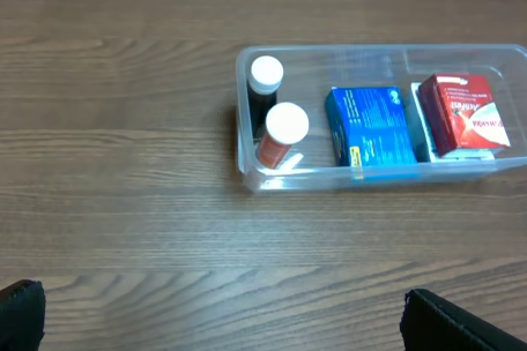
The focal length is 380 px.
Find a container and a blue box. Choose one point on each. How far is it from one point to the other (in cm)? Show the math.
Container: pixel (344, 65), depth: about 39.7 cm
Blue box: pixel (363, 109), depth: about 42.5 cm
Difference in the image plane: about 5.2 cm
Depth difference = 42.5 - 39.7 = 2.8 cm
Straight-line distance = sqrt(difference in the image plane^2 + depth difference^2) = sqrt(5.2^2 + 2.8^2) = 5.9 cm
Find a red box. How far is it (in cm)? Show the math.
Pixel: (455, 97)
Edges: (448, 74), (474, 149)
Size in the image = sqrt((474 - 448)^2 + (149 - 74)^2) = 79 px
True size: about 8.6 cm
Depth = focal length * true size / size in the image = 380 * 8.6 / 79 = 41.4 cm
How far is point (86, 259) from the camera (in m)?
0.380
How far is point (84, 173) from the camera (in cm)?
40.8
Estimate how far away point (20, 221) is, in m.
0.385
